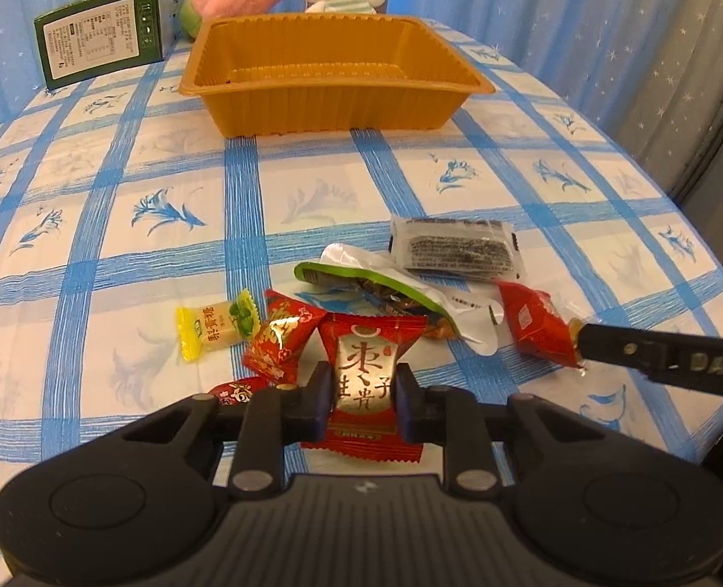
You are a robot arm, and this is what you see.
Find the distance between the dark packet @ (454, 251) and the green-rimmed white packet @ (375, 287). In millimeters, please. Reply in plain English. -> The vector from the dark packet @ (454, 251) to the green-rimmed white packet @ (375, 287) has a length of 57 mm.
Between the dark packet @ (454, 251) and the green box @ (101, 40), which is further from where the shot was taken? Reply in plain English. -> When the green box @ (101, 40) and the dark packet @ (454, 251) are compared by camera distance, the farther is the green box.
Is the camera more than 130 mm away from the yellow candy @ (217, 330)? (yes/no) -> Yes
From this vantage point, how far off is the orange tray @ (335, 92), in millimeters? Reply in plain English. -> The orange tray @ (335, 92) sits 277 mm from the camera.
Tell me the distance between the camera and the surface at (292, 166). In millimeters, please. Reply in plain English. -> The surface at (292, 166) is at a depth of 291 mm.
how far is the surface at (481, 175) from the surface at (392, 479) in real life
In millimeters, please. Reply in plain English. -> The distance from the surface at (392, 479) to the surface at (481, 175) is 303 mm.
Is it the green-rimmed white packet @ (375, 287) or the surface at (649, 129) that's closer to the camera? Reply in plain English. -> Between the green-rimmed white packet @ (375, 287) and the surface at (649, 129), the one closer to the camera is the green-rimmed white packet @ (375, 287).
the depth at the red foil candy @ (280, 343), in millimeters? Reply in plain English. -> In camera coordinates, the red foil candy @ (280, 343) has a depth of 164 mm.
